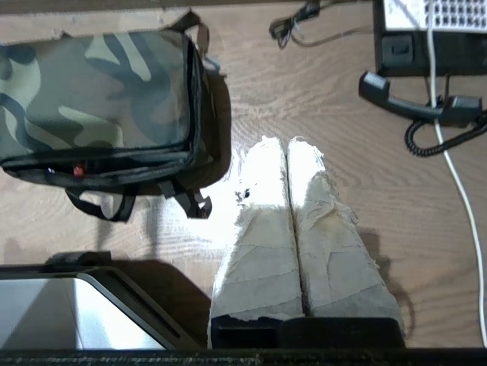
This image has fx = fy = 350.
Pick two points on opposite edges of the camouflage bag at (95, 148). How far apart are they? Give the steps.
Real span ≈ 29.6 cm
Edges: (91, 36), (98, 217)
Span in pixels = √((98 − 91)² + (217 − 36)²) = 181 px
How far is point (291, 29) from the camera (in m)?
0.694
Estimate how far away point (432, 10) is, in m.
0.637
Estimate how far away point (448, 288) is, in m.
0.634
